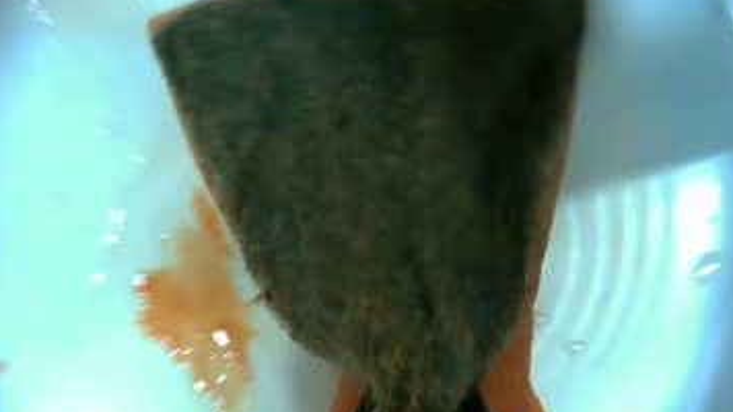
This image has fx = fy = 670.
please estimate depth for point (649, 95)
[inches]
Around 5 inches.
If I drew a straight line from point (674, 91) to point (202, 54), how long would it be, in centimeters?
Around 9 centimeters.
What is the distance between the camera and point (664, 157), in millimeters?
Around 131 millimeters.
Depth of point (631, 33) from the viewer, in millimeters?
Around 123 millimeters.
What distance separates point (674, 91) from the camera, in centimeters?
Around 13 centimeters.
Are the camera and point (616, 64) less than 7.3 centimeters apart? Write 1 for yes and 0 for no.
0
